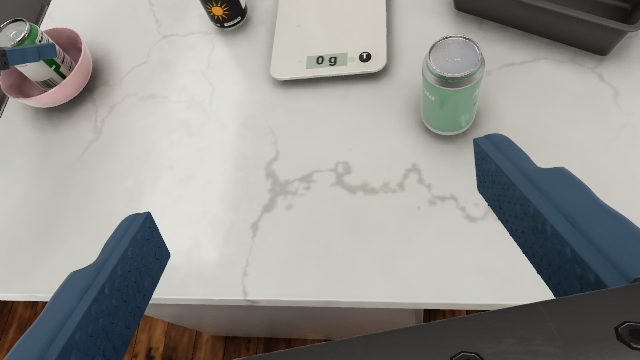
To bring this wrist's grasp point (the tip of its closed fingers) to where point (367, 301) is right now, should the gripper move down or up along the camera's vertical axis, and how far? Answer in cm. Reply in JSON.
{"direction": "down", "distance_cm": 12.9}

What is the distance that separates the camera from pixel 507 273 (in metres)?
0.477

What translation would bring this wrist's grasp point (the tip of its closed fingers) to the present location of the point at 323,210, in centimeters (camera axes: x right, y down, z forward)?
(0.7, 3.1, 39.9)

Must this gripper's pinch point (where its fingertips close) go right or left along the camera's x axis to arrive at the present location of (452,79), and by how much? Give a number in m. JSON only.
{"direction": "right", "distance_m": 0.141}

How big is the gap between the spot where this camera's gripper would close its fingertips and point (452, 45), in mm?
384

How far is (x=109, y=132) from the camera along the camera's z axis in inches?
26.71

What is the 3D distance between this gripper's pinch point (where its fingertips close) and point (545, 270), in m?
0.075

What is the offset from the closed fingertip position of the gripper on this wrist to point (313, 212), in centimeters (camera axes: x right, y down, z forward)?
(-0.6, 3.4, 40.1)

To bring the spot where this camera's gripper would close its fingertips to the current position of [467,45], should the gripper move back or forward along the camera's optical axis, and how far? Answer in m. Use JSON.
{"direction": "forward", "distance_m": 0.320}

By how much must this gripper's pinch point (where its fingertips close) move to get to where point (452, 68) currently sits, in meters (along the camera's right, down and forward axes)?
(0.141, -0.124, 0.311)

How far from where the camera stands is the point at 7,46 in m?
0.623

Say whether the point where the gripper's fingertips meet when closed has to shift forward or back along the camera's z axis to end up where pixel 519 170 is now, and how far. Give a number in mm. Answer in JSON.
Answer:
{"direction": "back", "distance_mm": 35}

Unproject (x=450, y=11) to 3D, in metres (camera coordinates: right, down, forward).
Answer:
(0.193, -0.249, 0.651)

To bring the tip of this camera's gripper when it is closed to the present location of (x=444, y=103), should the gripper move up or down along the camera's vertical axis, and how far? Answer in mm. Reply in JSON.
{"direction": "up", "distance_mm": 92}

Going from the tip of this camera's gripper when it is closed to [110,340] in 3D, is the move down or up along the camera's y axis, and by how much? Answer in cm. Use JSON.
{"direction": "down", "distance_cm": 3.5}

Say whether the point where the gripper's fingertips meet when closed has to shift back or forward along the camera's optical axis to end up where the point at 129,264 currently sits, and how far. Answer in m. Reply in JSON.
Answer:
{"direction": "back", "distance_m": 0.021}

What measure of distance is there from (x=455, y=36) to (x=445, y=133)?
0.120 metres

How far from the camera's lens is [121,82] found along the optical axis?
0.721m

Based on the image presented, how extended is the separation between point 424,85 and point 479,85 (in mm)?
59
